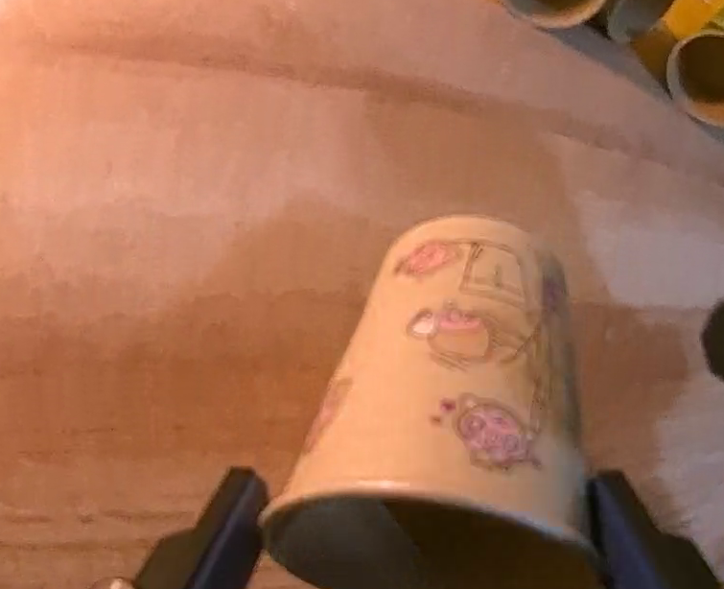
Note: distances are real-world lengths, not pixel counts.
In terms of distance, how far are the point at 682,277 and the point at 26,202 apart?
289 millimetres

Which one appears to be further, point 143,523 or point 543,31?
point 543,31

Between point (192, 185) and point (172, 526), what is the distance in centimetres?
10.3

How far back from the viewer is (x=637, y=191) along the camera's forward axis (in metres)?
0.288

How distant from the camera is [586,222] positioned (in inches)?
10.07

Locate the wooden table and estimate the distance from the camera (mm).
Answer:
(42,213), 155 mm

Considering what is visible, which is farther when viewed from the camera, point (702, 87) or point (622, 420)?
point (702, 87)

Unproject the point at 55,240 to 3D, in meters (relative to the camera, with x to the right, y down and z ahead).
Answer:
(-0.089, -0.017, 0.154)

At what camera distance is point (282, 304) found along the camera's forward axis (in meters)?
0.175

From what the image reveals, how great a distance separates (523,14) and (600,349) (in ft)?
0.723

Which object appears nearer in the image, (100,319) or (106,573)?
(106,573)

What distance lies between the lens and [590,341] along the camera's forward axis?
0.727 feet

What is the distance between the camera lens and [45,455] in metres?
0.128

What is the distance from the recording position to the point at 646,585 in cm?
7.4

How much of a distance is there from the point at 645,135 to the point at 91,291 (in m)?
0.316

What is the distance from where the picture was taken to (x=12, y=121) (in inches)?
6.42

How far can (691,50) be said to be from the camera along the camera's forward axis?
0.357 meters

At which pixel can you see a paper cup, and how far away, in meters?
(464, 414), 0.096 meters

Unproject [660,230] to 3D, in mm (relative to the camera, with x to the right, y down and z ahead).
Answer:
(156, -36, 281)
